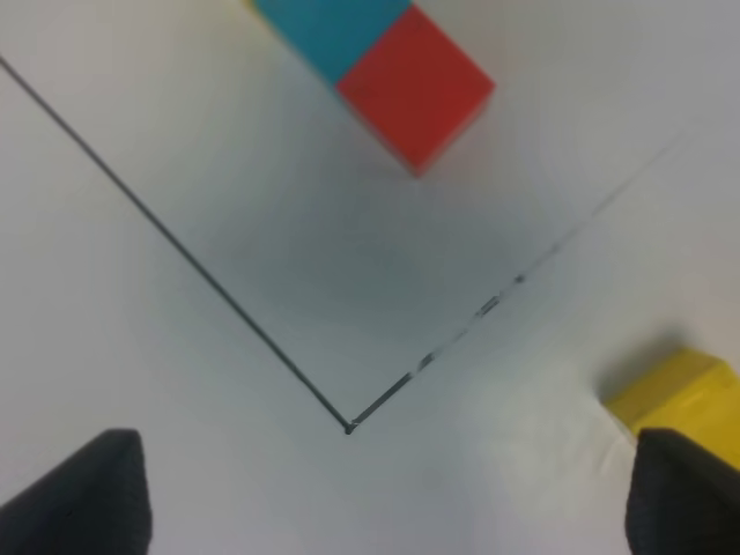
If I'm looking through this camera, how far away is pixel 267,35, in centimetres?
About 28.1 centimetres.
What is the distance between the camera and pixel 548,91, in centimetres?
About 26.9 centimetres.
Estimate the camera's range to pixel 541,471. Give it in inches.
About 10.5 inches.
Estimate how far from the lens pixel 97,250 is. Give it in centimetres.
About 28.7 centimetres.
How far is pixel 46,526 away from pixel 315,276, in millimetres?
About 193 millimetres.
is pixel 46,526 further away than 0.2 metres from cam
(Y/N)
N.
